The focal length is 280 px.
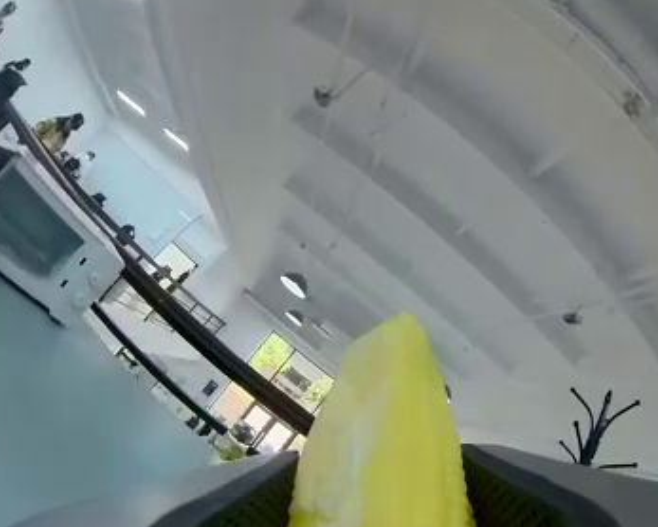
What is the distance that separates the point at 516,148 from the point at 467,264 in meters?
1.72

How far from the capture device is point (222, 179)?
4042 millimetres

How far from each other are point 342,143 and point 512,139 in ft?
7.04

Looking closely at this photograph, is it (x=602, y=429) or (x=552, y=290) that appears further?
(x=552, y=290)

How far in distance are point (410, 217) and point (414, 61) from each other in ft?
6.19

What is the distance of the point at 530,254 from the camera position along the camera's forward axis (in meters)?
2.77

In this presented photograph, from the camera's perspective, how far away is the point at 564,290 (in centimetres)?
265.3

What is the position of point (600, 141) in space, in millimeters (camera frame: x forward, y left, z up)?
(1566, -1972, 1033)

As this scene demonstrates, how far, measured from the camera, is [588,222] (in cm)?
201.3

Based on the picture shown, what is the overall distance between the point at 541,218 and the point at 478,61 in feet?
5.23

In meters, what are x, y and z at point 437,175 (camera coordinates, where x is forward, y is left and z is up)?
(3.079, -1.184, 1.025)

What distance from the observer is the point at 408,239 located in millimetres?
3995

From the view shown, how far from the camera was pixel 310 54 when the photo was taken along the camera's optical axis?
2.86 meters

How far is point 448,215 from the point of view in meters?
3.33

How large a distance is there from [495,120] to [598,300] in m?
2.23

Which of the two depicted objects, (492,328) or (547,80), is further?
(492,328)

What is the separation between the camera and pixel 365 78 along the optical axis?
2744 mm

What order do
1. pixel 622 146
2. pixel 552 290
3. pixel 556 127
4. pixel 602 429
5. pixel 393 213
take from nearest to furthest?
pixel 602 429 < pixel 622 146 < pixel 556 127 < pixel 552 290 < pixel 393 213

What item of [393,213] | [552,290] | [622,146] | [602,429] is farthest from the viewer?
[393,213]

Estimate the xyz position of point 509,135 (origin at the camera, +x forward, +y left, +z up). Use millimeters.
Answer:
(2143, -1501, 1171)

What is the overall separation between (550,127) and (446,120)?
884 millimetres

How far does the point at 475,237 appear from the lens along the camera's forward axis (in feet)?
10.63

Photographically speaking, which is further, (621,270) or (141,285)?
(621,270)
